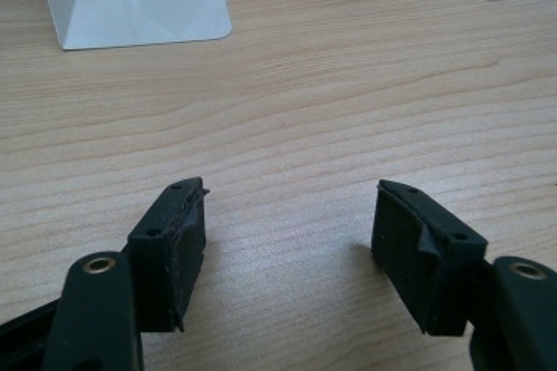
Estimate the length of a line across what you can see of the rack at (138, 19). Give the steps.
Real size ≈ 8.8 cm
Edge pixels: (54, 25), (231, 25)
Size in pixels = 231 - 54 = 177 px
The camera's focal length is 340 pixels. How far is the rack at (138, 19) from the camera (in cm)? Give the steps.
Depth = focal length × real size / size in pixels = 340 × 8.8 / 177 = 16.9 cm
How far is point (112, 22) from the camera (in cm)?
17.8
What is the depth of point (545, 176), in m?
0.13
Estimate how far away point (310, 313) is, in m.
0.10
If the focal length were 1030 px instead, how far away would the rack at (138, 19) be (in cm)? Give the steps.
Depth = focal length × real size / size in pixels = 1030 × 8.8 / 177 = 51.2 cm
